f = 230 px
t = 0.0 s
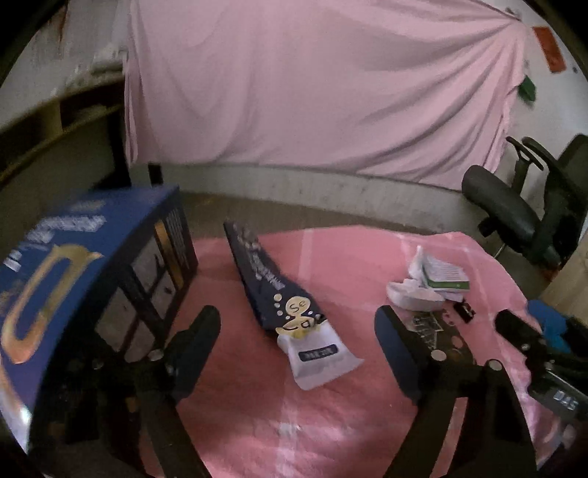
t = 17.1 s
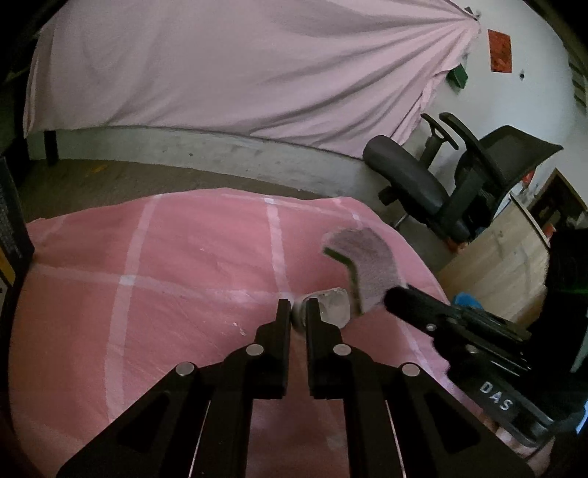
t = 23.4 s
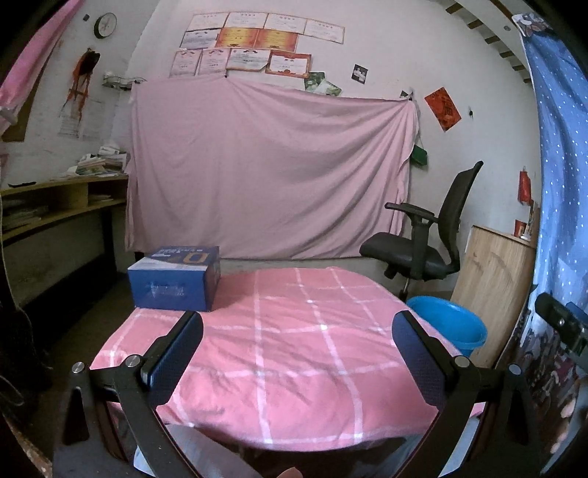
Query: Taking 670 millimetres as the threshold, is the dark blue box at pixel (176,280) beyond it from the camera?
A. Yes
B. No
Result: B
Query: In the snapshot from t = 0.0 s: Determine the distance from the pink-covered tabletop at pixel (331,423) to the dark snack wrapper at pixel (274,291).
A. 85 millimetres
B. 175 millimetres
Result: A
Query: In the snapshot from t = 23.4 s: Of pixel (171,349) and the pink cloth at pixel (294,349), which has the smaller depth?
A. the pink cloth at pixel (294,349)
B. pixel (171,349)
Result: B
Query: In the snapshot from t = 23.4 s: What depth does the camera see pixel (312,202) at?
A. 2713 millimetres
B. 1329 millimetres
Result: B
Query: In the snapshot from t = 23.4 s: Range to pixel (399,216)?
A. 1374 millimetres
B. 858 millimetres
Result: A
